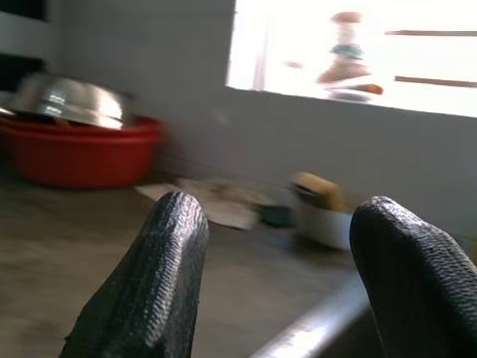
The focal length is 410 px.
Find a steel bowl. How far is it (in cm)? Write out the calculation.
Location: (47, 94)
Edge pixels: (18, 91), (129, 109)
Size in pixels = sqrt((129 - 18)**2 + (109 - 91)**2) = 112 px
True size ~ 19.7 cm
Distance from the camera = focal length * true size / size in pixels = 410 * 19.7 / 112 = 72.1 cm
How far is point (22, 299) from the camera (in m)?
0.34
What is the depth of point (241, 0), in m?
0.79
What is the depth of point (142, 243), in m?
0.07
